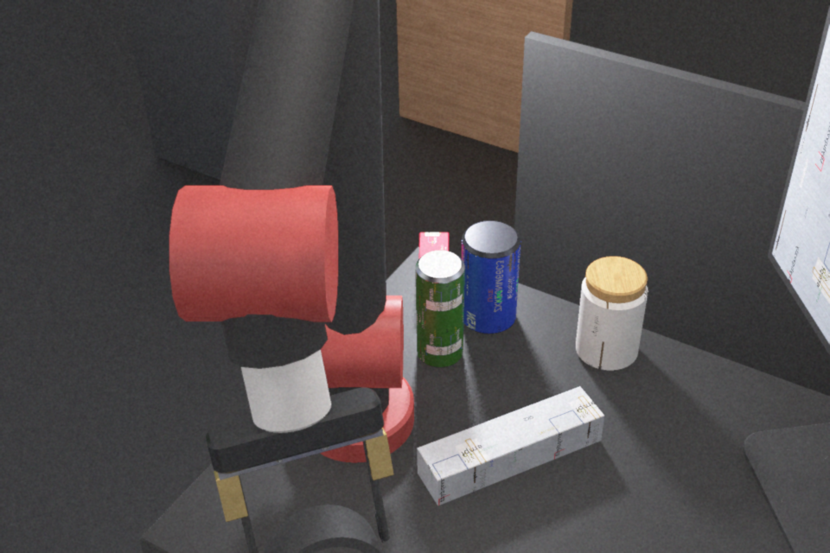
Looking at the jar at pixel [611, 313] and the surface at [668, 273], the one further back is the surface at [668, 273].
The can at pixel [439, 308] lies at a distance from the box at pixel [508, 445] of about 0.17 m.
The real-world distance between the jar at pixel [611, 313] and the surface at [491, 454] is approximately 0.21 m.
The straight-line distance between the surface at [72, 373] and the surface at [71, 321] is 0.16 m.
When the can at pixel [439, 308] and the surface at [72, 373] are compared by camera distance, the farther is the surface at [72, 373].
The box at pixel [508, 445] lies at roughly 1.10 m from the camera.
